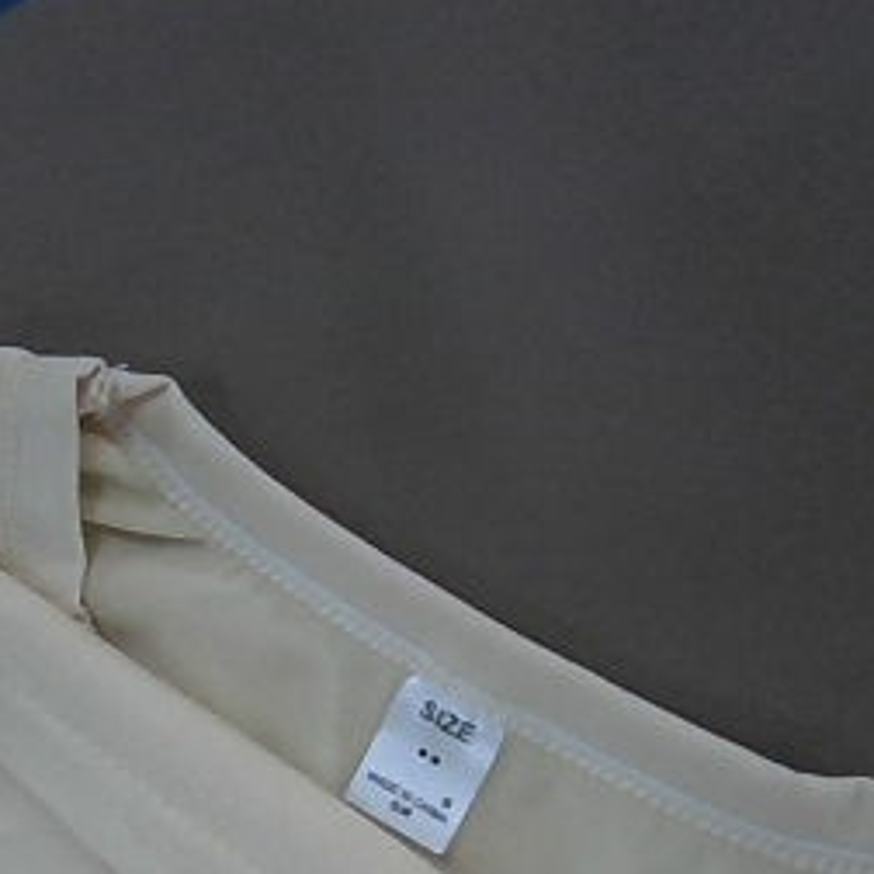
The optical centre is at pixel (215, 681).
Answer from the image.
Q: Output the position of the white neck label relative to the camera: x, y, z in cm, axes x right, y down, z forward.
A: [3.5, 1.8, 28.5]
